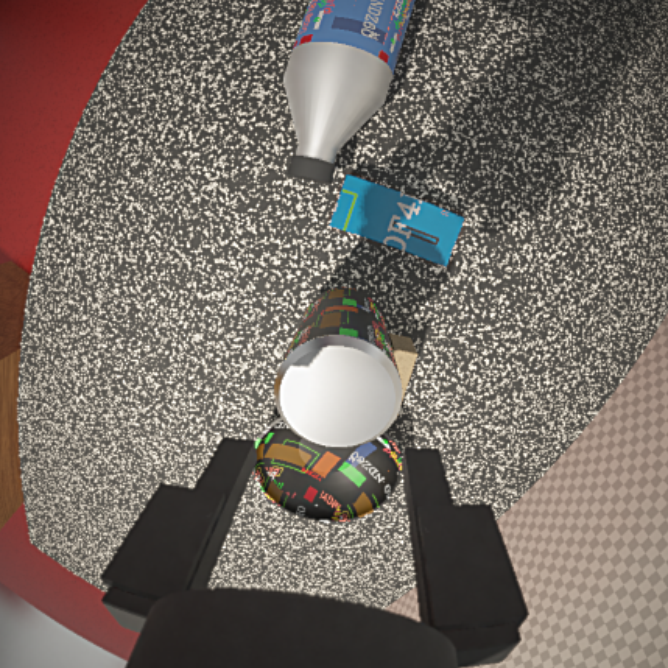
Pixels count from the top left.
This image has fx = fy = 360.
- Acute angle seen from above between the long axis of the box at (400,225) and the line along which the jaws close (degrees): 17
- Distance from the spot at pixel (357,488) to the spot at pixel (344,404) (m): 0.193
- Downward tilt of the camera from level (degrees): 71
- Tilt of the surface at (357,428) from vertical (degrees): 90
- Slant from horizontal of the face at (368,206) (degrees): 0
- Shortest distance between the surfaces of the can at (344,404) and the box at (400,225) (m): 0.041
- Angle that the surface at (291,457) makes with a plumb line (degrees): 66
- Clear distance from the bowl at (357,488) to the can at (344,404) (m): 0.023
